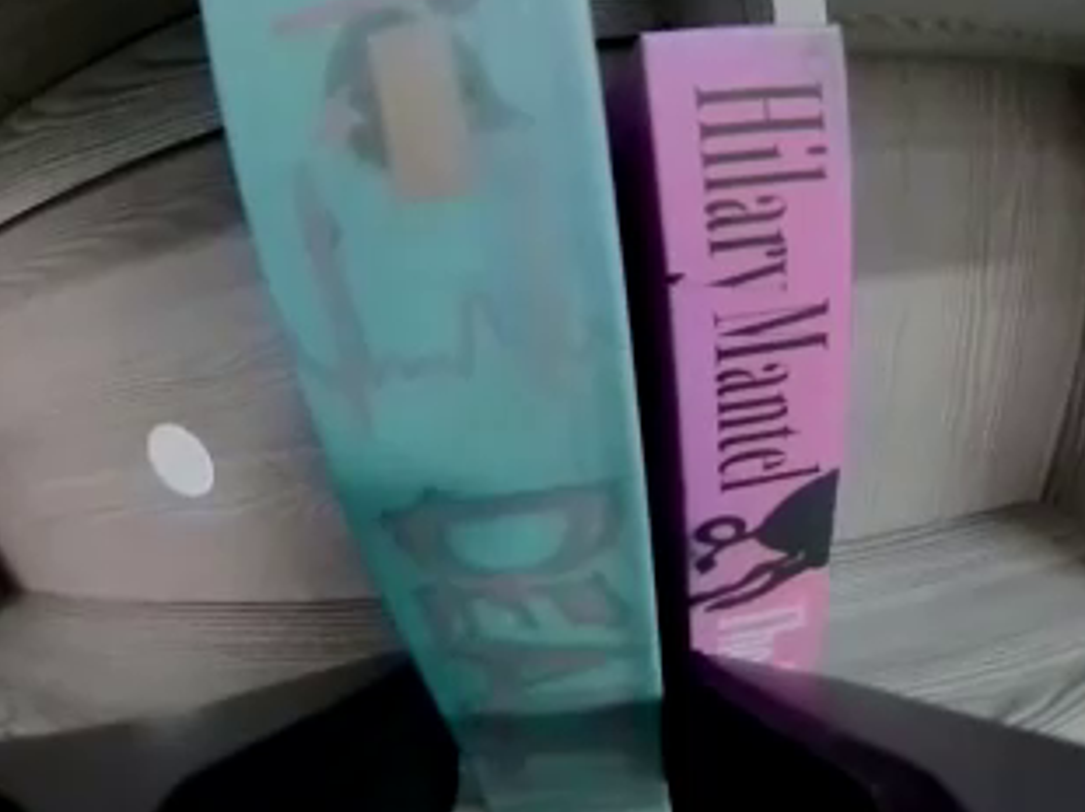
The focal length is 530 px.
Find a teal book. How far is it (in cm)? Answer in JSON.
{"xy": [397, 47], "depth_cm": 4.6}
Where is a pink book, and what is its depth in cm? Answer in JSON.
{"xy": [747, 173], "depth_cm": 6.9}
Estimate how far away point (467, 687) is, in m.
0.078
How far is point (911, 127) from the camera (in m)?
0.204
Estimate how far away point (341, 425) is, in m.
0.063
